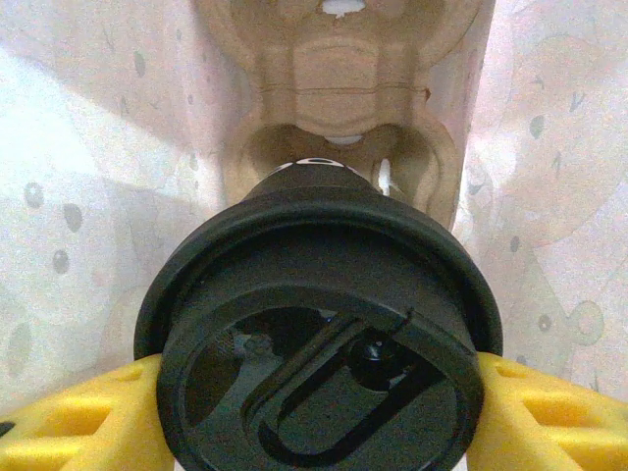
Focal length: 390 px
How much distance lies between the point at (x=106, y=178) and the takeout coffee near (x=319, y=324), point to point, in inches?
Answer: The point at (x=106, y=178) and the takeout coffee near (x=319, y=324) sit about 2.9 inches from each other.
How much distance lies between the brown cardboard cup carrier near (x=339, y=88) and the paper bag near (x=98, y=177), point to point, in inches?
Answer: The brown cardboard cup carrier near (x=339, y=88) and the paper bag near (x=98, y=177) sit about 3.8 inches from each other.
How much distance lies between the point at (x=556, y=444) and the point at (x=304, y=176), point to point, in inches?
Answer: The point at (x=556, y=444) and the point at (x=304, y=176) sit about 3.5 inches from each other.
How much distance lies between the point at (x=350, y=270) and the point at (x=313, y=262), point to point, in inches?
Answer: The point at (x=350, y=270) and the point at (x=313, y=262) sit about 0.3 inches from each other.
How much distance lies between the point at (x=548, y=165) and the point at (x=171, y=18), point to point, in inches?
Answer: The point at (x=548, y=165) and the point at (x=171, y=18) sit about 5.4 inches from each other.
